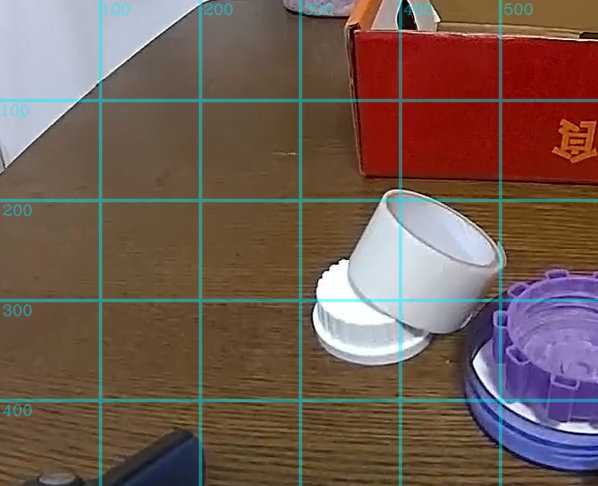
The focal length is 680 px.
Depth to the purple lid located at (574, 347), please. 17.8 centimetres
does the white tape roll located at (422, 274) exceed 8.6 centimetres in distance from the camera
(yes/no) yes
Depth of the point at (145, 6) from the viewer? 68.8 centimetres
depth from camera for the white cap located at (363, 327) 20.5 centimetres
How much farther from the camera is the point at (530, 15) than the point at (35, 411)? 24.2 centimetres
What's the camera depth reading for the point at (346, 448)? 18.5 centimetres
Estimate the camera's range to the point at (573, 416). 16.6 centimetres
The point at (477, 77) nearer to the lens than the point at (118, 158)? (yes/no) yes
